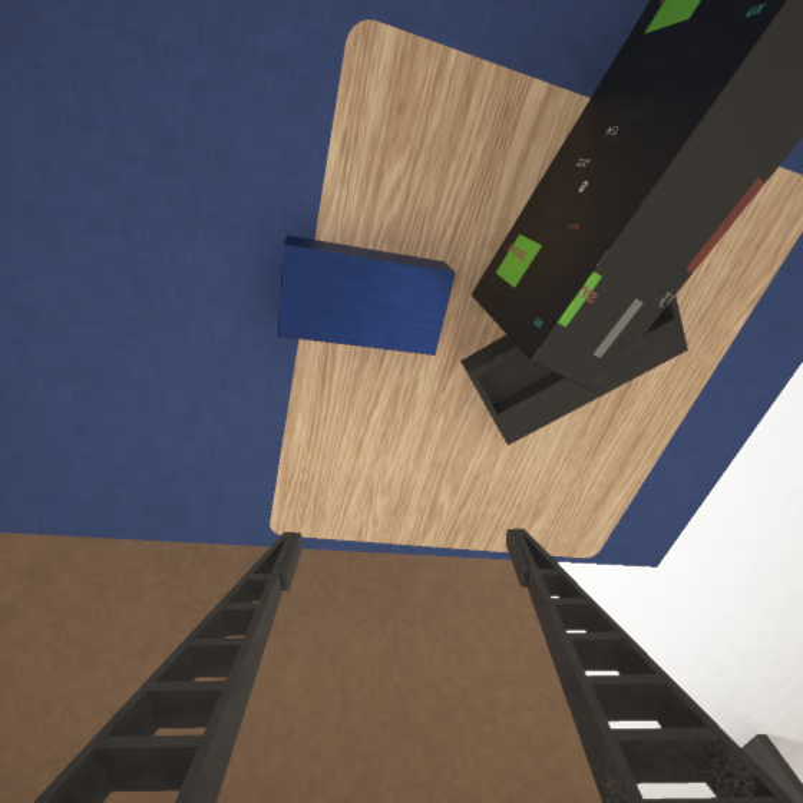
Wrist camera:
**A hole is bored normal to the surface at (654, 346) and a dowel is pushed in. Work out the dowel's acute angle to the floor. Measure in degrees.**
90 deg

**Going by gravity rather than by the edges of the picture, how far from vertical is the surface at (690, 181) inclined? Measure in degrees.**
90 deg

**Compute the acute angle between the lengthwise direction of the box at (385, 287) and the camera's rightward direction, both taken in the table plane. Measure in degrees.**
11 deg

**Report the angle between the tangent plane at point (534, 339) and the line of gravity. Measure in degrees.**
0 deg

